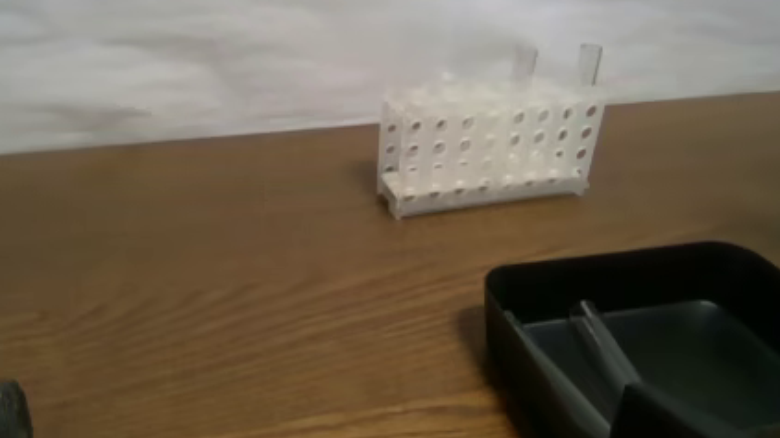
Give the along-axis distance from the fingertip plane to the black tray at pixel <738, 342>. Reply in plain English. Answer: The axial distance from the jaws to the black tray at pixel <738, 342> is 0.228 metres.
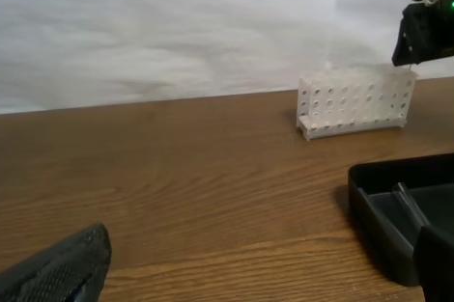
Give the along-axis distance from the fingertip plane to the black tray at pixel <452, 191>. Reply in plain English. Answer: The axial distance from the jaws to the black tray at pixel <452, 191> is 0.248 metres.
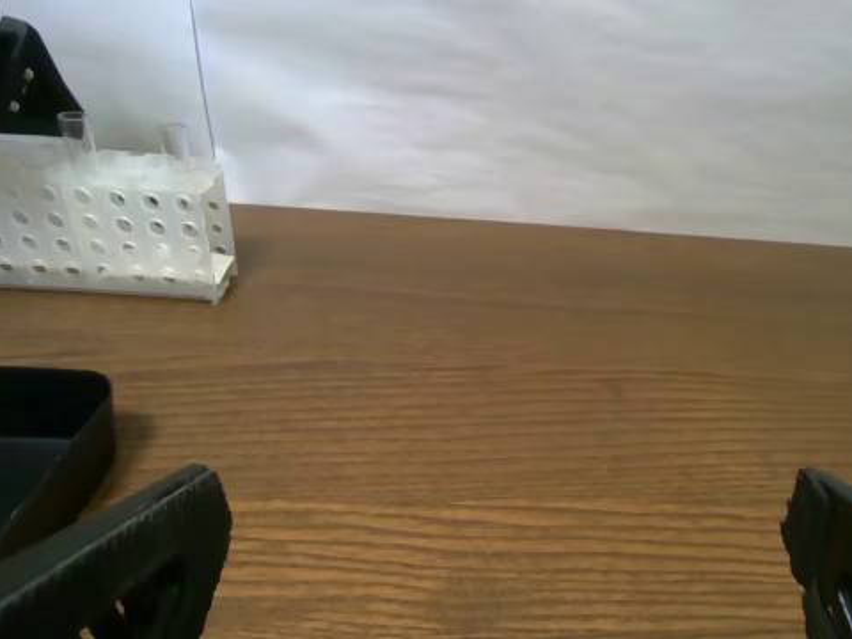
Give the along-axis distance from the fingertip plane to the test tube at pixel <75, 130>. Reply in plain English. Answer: The axial distance from the jaws to the test tube at pixel <75, 130> is 0.327 metres.
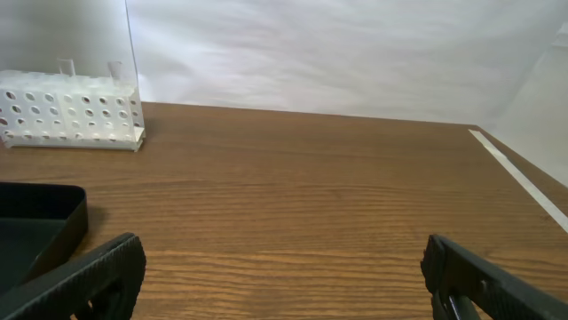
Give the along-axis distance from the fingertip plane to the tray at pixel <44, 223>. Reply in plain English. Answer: The axial distance from the jaws to the tray at pixel <44, 223> is 0.161 metres.
